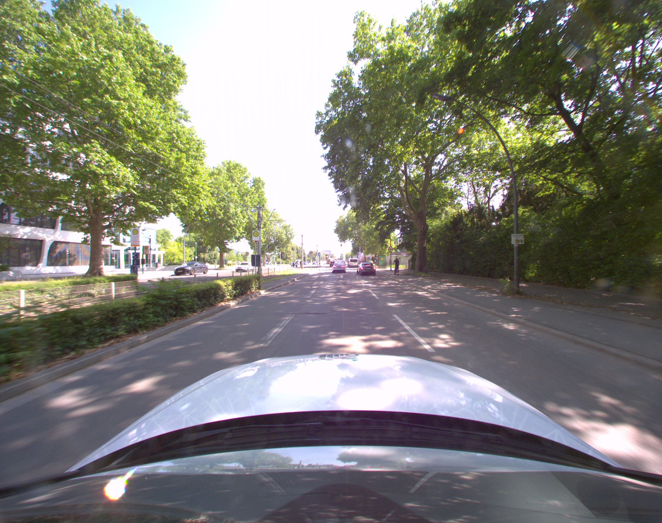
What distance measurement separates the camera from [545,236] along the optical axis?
12616 mm

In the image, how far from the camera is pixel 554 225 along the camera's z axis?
1161cm

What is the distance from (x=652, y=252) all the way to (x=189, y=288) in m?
16.3

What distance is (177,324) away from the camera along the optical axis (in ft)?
20.2

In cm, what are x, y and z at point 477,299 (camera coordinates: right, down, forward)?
(545, 150, 950)

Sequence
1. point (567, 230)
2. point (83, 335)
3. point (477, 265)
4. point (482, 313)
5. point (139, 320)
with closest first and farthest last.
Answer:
point (83, 335)
point (139, 320)
point (482, 313)
point (567, 230)
point (477, 265)

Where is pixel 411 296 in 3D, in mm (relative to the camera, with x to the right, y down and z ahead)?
(3370, 1614, 11011)

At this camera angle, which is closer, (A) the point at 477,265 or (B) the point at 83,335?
(B) the point at 83,335

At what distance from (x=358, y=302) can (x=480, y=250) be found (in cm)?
1348

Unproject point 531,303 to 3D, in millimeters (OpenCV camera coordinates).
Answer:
(6575, 1428, 8313)

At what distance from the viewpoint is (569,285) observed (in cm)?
1165

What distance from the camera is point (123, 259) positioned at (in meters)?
54.2

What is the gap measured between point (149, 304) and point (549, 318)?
9.82 m

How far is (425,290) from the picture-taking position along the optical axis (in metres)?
13.3

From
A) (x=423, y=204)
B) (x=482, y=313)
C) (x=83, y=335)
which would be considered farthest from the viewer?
(x=423, y=204)

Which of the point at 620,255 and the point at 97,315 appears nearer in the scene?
the point at 97,315

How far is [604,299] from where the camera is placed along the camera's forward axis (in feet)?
28.3

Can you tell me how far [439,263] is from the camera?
2644cm

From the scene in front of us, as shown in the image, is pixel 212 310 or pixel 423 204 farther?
pixel 423 204

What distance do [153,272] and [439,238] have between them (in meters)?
36.4

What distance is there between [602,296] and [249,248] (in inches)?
2804

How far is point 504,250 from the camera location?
51.3 ft

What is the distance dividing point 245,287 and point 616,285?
15.2 meters
